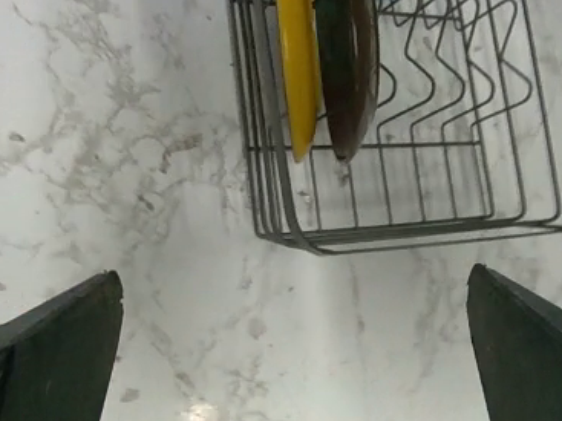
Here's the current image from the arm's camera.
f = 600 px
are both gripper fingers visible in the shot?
yes, both are
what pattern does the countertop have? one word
marbled
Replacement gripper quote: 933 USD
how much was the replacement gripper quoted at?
The replacement gripper was quoted at 933 USD.
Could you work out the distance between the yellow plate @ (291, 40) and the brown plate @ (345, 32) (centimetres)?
approx 4 centimeters
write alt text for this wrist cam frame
A wire rack holding a few upright colored dishes sits on a pale counter between two dark gripper fingers.
